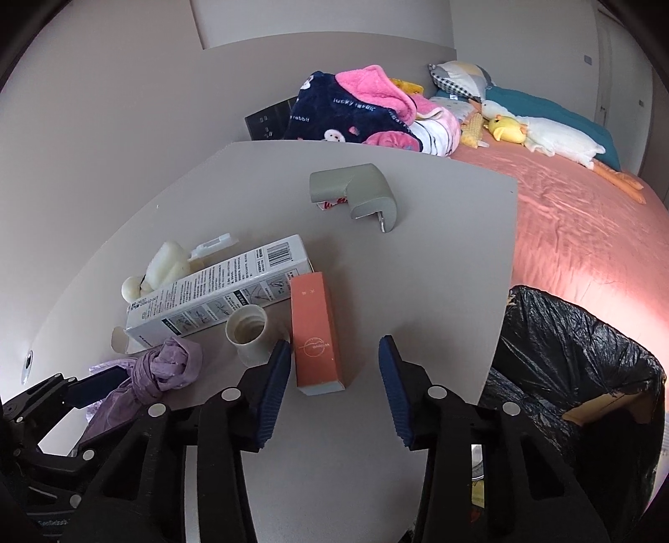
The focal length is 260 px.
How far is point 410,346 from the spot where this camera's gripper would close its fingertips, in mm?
39

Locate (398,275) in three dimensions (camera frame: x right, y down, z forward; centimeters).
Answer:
(4.0, -0.4, 16.1)

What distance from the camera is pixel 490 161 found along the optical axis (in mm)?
785

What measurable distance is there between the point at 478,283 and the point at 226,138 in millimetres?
502

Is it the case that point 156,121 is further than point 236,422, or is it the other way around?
point 156,121

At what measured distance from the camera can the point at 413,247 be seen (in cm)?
17.4

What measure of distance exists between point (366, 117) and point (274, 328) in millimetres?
441

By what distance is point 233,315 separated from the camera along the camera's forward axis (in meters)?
0.13

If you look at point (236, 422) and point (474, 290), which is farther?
point (474, 290)

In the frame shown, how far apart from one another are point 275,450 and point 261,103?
23.42 inches

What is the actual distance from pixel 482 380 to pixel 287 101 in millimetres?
633

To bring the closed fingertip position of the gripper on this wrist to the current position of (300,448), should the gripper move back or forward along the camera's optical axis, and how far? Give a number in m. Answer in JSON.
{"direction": "back", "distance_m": 0.025}

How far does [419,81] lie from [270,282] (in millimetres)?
1531

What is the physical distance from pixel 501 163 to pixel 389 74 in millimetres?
589

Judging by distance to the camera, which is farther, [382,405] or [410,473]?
[382,405]

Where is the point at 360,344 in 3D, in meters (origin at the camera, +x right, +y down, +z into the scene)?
(0.014, 0.034, 0.136)

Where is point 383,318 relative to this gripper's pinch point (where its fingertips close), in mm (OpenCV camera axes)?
(26, -15, 14)

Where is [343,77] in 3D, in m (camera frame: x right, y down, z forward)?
(0.017, -0.416, 0.401)

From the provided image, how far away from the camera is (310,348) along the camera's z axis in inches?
4.63

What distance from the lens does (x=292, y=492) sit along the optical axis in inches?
3.51

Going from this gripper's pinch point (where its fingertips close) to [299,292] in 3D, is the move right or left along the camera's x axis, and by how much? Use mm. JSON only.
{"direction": "left", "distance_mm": 21}

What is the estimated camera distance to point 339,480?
91 millimetres

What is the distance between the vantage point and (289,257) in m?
0.15

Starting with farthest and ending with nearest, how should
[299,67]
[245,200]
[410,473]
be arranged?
1. [299,67]
2. [245,200]
3. [410,473]

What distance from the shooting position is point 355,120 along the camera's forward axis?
41.4cm

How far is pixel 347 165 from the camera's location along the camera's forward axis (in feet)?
0.88

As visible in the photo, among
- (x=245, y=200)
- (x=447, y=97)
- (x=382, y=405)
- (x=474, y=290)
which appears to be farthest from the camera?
(x=447, y=97)
